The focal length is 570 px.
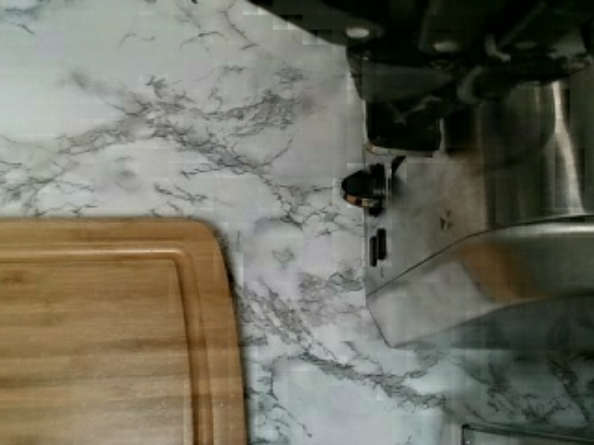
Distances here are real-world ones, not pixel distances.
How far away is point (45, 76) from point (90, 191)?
80 millimetres

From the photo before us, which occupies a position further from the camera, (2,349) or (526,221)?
(2,349)

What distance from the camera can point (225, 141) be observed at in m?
0.355

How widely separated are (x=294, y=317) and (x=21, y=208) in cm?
16.7

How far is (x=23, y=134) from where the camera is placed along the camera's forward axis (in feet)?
1.128

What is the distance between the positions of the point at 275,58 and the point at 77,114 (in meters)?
0.128

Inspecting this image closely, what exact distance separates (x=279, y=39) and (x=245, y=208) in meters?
0.118

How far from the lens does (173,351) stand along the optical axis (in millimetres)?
301

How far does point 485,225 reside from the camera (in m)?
0.185

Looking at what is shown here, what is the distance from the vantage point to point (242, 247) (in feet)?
1.112

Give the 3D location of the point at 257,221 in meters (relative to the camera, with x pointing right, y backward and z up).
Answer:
(-0.024, -0.344, 0.001)

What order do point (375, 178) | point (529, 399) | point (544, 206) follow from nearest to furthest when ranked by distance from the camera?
1. point (544, 206)
2. point (375, 178)
3. point (529, 399)

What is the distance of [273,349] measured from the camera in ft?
1.068

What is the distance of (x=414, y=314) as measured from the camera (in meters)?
0.249

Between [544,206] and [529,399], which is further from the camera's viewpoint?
[529,399]

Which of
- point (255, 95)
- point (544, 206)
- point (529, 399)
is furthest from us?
point (255, 95)

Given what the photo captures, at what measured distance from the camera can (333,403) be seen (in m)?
0.321

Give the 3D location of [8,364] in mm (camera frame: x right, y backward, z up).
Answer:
(-143, -291, -70)

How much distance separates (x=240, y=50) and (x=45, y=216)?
0.513 ft

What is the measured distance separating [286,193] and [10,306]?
0.161m

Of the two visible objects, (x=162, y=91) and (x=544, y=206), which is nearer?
(x=544, y=206)

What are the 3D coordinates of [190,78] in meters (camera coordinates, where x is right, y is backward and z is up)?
(-0.067, -0.364, 0.091)

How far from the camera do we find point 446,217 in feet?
0.658
